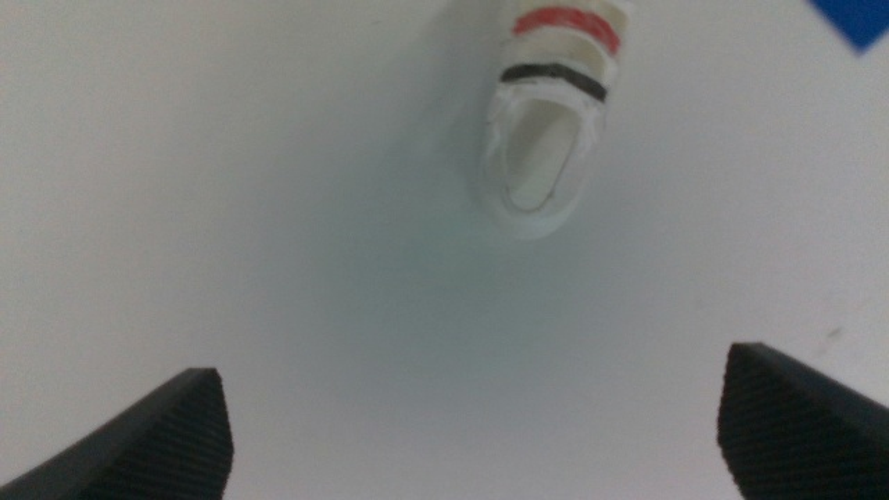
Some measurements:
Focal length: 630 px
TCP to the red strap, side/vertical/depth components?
Right: 44 millimetres, then up: 64 millimetres, then forward: 139 millimetres
